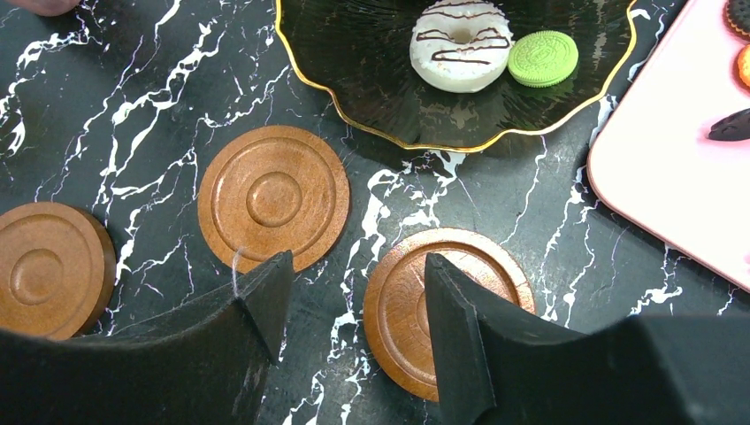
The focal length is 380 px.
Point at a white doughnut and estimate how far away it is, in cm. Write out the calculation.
Pixel: (462, 35)
Opposite edges: (410, 46), (511, 46)
Size in the image = 511 - 410 = 101 px
True size ~ 6.6 cm
Distance from the camera = focal length * true size / size in the image = 380 * 6.6 / 101 = 24.8 cm
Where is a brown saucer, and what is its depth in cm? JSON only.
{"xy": [397, 328], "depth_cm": 24.7}
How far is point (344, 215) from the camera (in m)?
0.26
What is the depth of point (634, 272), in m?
0.25
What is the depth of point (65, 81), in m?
0.31
